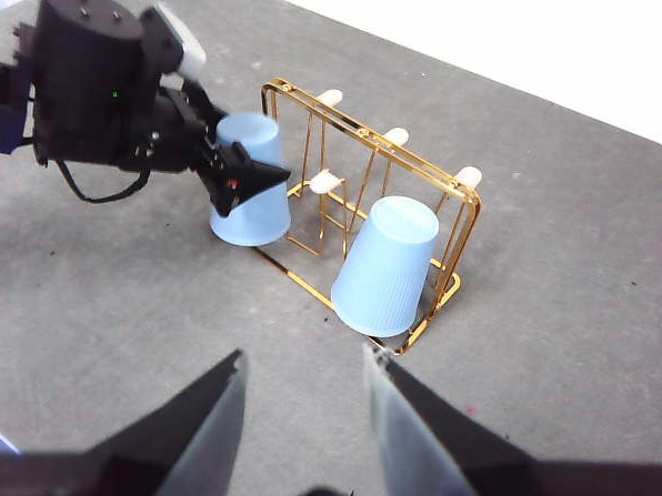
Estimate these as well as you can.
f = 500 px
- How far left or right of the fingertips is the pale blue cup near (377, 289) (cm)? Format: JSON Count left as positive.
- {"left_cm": -5.2}
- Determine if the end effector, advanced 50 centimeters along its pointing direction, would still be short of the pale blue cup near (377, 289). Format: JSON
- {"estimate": false}
